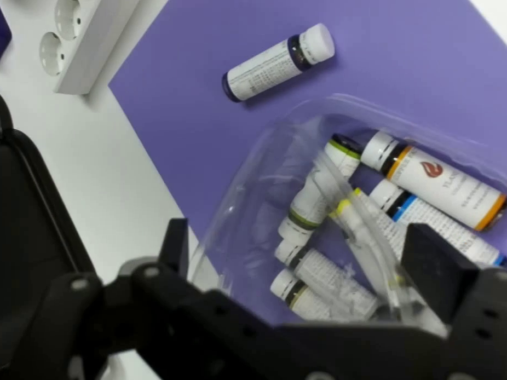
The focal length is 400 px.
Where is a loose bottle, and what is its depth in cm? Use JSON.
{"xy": [279, 62], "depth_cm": 26.9}
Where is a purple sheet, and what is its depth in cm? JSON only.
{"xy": [200, 99], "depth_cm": 34.0}
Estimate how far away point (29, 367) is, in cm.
8.0
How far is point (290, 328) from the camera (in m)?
0.094
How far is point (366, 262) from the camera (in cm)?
25.8
